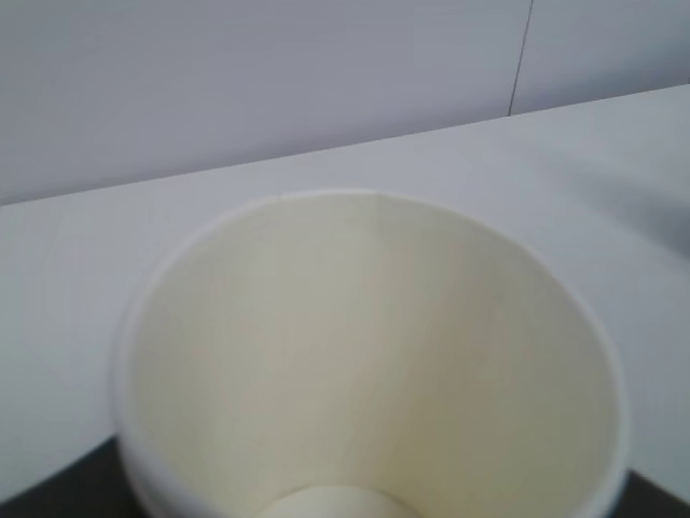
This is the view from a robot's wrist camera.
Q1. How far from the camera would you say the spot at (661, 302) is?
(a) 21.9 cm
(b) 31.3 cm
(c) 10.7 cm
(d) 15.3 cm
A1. a

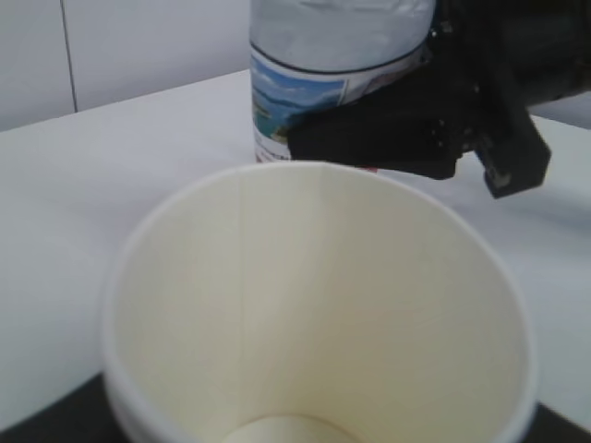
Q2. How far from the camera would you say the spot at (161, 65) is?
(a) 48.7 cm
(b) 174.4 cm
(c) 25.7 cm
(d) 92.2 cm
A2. a

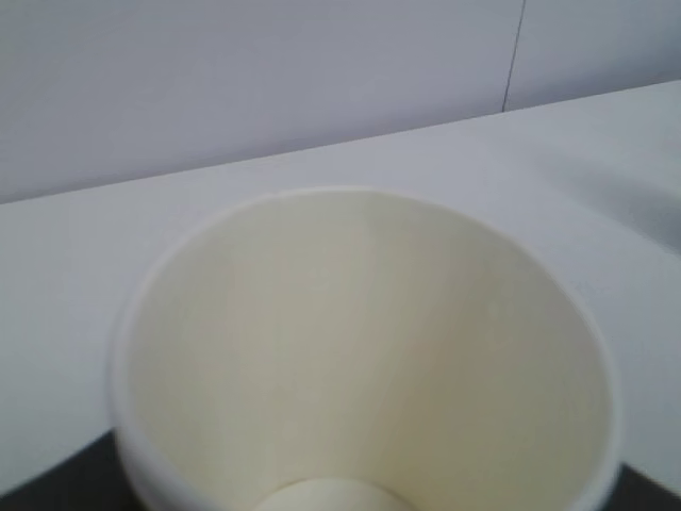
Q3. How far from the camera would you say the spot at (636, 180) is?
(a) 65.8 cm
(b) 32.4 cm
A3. b

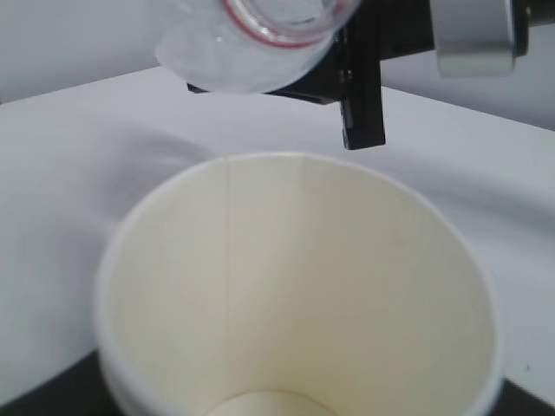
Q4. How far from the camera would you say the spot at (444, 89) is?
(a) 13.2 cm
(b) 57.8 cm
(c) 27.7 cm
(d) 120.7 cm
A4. b

